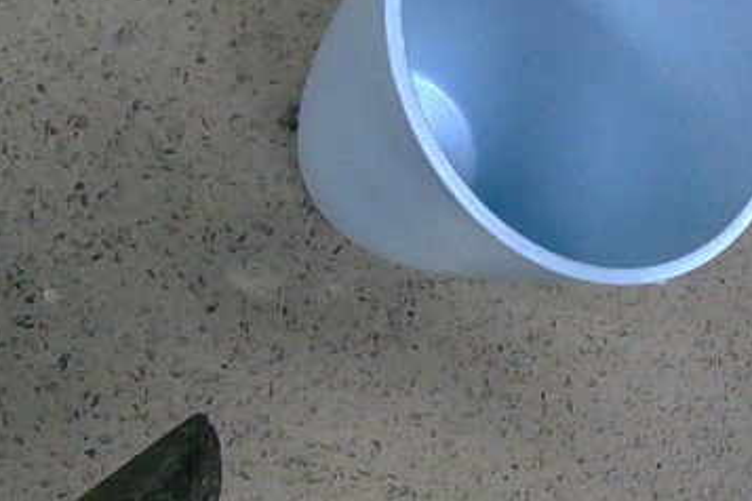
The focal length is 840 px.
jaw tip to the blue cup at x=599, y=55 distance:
5in
